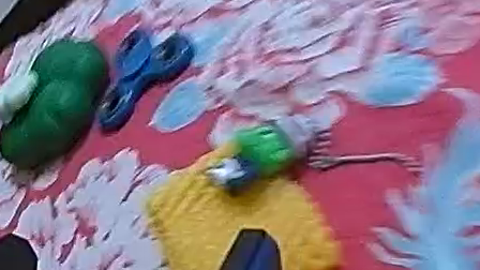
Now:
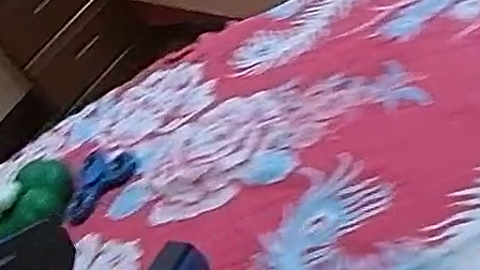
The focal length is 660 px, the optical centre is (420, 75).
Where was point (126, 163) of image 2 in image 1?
[180, 50]
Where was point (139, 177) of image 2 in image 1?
[197, 72]
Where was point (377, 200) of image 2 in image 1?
out of view
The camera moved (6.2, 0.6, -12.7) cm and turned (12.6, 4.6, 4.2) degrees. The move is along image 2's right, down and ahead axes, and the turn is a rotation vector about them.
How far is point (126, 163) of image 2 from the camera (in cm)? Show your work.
Same point in image 1: (180, 50)
Lens distortion: too large to triangulate
Estimated depth ≈ 45.6 cm
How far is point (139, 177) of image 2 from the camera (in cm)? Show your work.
Same point in image 1: (197, 72)
Lens distortion: too large to triangulate
Estimated depth ≈ 44.6 cm
